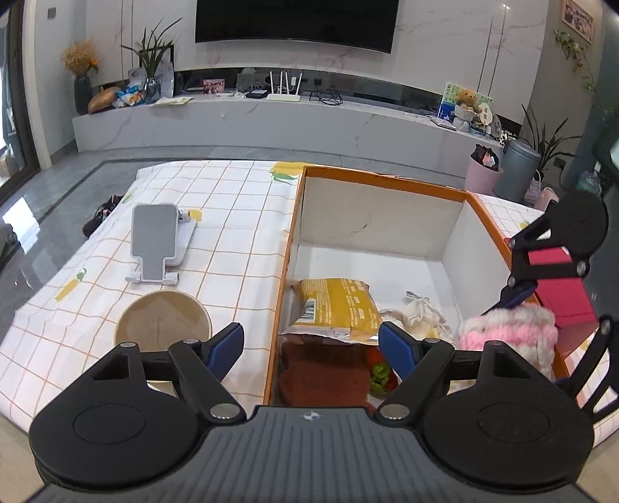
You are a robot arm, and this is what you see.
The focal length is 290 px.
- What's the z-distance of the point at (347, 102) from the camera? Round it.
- 5 feet from the camera.
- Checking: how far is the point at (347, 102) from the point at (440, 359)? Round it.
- Roughly 6 feet.
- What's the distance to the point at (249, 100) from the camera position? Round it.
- I'd estimate 5 feet.
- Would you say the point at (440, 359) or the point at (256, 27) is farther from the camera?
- That would be the point at (256, 27).
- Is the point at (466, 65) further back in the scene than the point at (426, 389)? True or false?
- true
